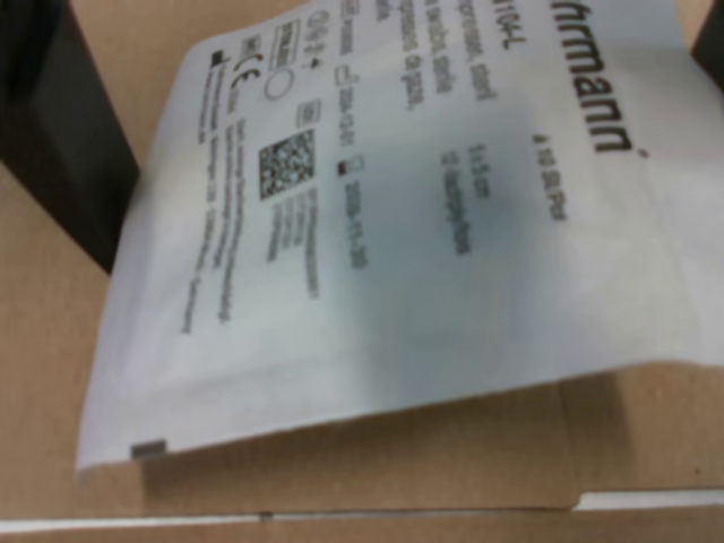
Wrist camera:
Input: Give the depth of the white packet seen at column 420, row 215 relative to the camera. Don't use digits.
Output: Eight centimetres
Input: Measure the straight-line distance from the white packet seen at column 420, row 215 to the surface at column 517, row 248. Don't use digits.
Output: One centimetre
Input: Does the surface at column 586, row 242 fall at a range of less than 12 centimetres from the camera? Write 1 for yes and 0 for no.
Output: 1
